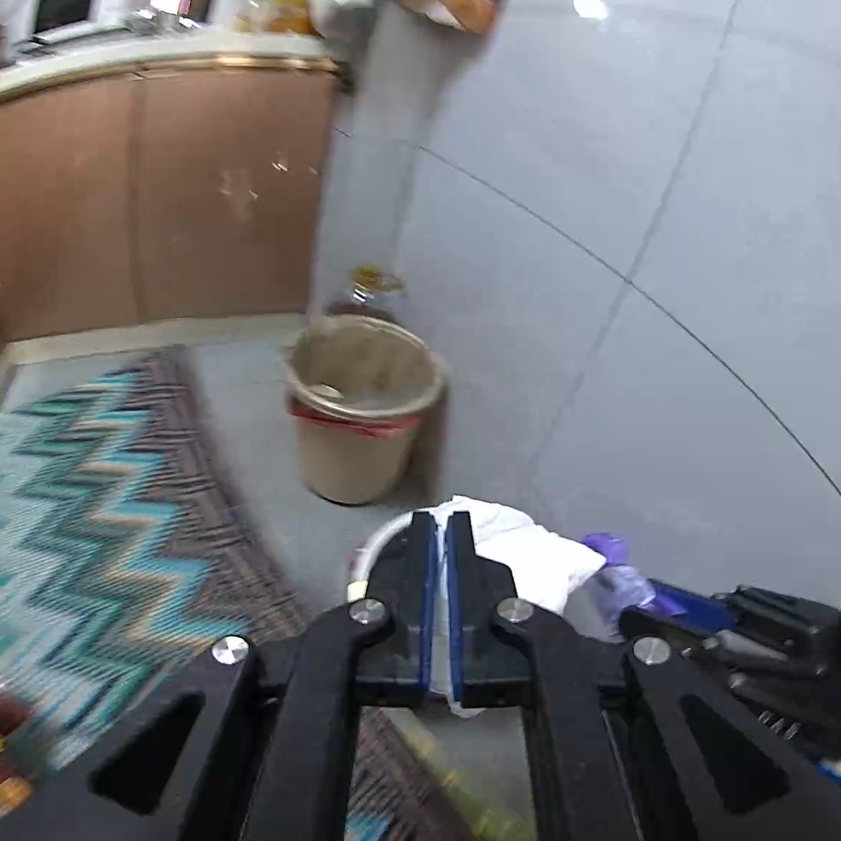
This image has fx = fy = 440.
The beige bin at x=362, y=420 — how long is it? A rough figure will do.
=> close to 35cm
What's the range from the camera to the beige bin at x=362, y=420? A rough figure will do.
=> It's about 63cm away.
